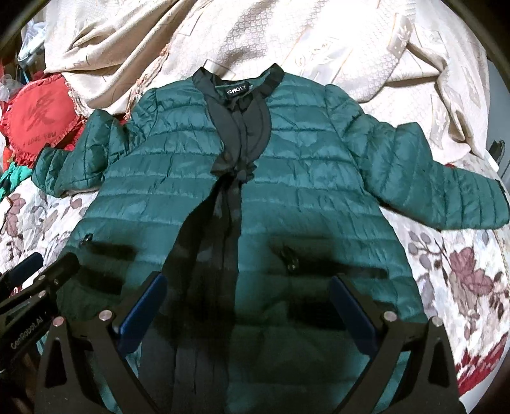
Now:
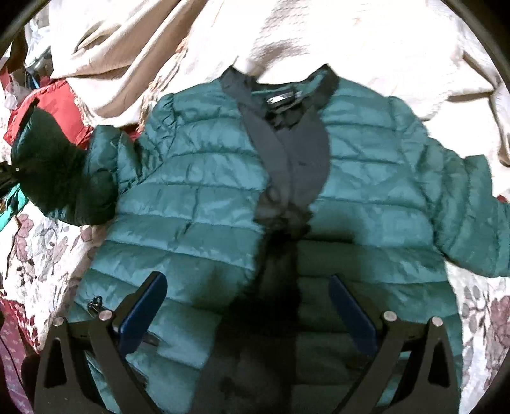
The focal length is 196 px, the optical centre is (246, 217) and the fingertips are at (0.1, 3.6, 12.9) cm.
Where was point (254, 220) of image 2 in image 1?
[212, 172]
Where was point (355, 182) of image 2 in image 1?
[290, 145]
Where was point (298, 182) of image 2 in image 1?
[246, 147]
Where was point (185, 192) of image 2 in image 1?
[162, 158]
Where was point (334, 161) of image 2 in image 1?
[274, 132]
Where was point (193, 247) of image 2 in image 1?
[167, 190]
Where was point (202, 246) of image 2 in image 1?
[173, 189]
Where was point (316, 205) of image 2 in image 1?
[259, 161]
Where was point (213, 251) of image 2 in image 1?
[180, 191]
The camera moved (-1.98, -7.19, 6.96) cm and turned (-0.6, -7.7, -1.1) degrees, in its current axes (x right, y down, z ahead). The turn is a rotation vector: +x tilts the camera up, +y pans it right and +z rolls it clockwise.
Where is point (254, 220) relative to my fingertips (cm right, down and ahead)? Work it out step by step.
In image 1: (212, 172)
Lens distortion: small
Corrected for the turn = (212, 172) rotated by (0.6, 7.7, 1.1) degrees = (239, 170)
Parallax in y = 170 − 220 = -50 px
Pixels from centre = 170 − 217 = -47 px
Depth = (focal length × move down − pixels from centre × move ahead) ÷ parallax = (196 × (-7.19) − (-47) × 6.96) ÷ (-50) = (-1409.24 − (-327.12)) ÷ (-50) = -1082.12 ÷ (-50) = 21.6 cm
Right of the camera = (x − centre x) × depth ÷ focal length = (254 − 246) × 21.6 ÷ 196 = 0.9 cm
Down from the camera = (y − centre y) × depth ÷ focal length = (220 − 217) × 21.6 ÷ 196 = 0.3 cm
From the fingertips = (right, down, depth) − fingertips = (0.9, 0.3, 21.6) − (0.1, 3.6, 12.9) = (0.8, -3.3, 8.7) cm
Between the fingers? no
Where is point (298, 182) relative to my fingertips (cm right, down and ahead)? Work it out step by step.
In image 1: (246, 147)
Lens distortion: too large to triangulate
Depth ≈ 21.4 cm
Right of the camera ≈ 5.9 cm
Down from the camera ≈ -4.0 cm
From the fingertips = (right, down, depth) − fingertips = (5.9, -4.0, 21.4) − (0.1, 3.6, 12.9) = (5.8, -7.6, 8.5) cm
Between the fingers? no
